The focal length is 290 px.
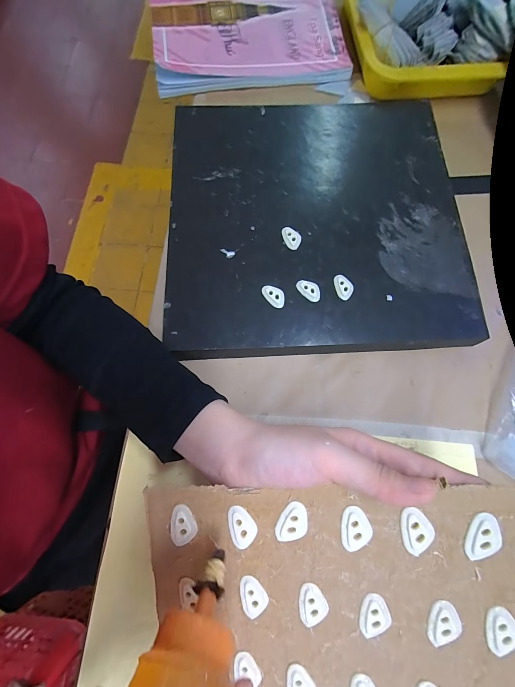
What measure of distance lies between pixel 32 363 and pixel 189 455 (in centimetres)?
15.3

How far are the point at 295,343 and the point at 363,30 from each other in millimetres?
394

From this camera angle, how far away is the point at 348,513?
16.6 centimetres

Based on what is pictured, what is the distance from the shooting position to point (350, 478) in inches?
6.07

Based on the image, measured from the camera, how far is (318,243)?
0.30 m

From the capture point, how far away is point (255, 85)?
36.7 cm

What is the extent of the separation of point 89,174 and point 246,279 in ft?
4.12

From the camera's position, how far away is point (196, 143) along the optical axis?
324 millimetres

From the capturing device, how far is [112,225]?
3.650 ft

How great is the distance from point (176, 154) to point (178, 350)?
0.22m

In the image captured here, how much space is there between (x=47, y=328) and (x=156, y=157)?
1.22 metres

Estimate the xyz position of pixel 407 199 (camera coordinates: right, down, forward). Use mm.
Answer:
(159, -152, 308)

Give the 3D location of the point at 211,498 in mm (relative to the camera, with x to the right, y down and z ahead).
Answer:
(-28, 95, 180)

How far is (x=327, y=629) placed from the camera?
17.3 cm

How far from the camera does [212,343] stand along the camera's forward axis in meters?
0.27

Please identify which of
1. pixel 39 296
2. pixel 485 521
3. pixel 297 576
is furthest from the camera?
pixel 39 296

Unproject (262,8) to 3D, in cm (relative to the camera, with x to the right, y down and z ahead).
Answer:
(0.6, -42.8, 37.3)

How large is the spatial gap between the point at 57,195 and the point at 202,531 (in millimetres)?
1453

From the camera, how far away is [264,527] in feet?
0.58

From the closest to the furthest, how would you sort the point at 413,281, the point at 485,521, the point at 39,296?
1. the point at 485,521
2. the point at 39,296
3. the point at 413,281

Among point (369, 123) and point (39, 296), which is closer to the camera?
point (39, 296)

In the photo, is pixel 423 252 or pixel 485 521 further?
pixel 423 252

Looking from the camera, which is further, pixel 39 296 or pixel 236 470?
pixel 39 296
